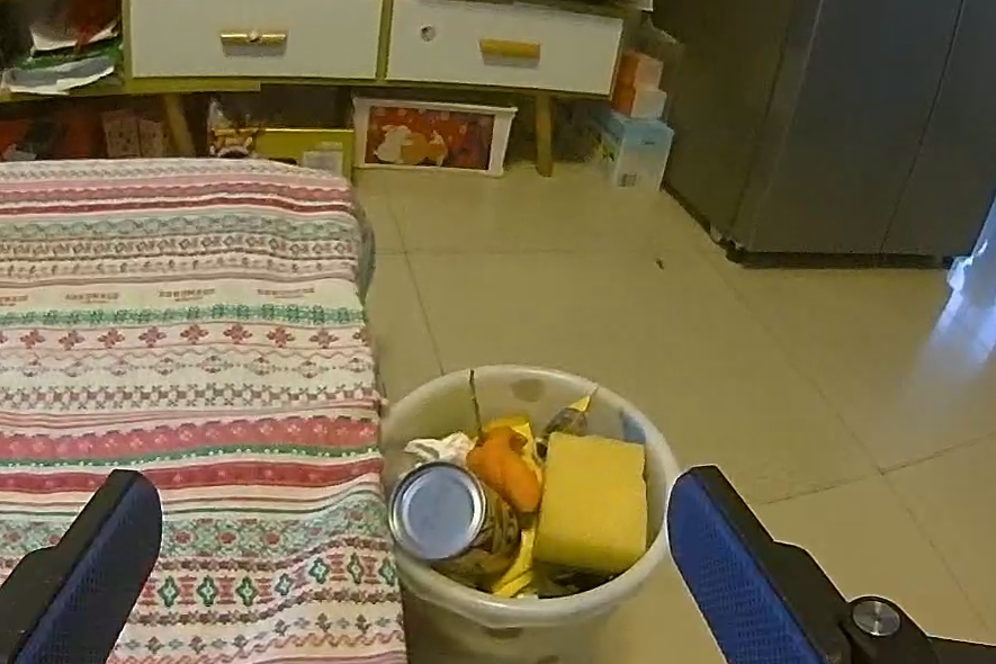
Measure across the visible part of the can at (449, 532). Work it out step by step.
Physical size ≈ 4.9 cm
Opposite edges: (432, 567), (476, 478)
Size in the image = sqrt((476 - 432)^2 + (567 - 478)^2) = 99 px
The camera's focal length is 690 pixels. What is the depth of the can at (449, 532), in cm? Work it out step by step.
Distance = focal length * physical size / size in the image = 690 * 4.9 / 99 = 34.2 cm
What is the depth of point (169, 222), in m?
0.542
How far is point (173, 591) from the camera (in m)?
0.273
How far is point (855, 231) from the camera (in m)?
1.252
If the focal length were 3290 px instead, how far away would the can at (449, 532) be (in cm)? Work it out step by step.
Distance = focal length * physical size / size in the image = 3290 * 4.9 / 99 = 162.8 cm
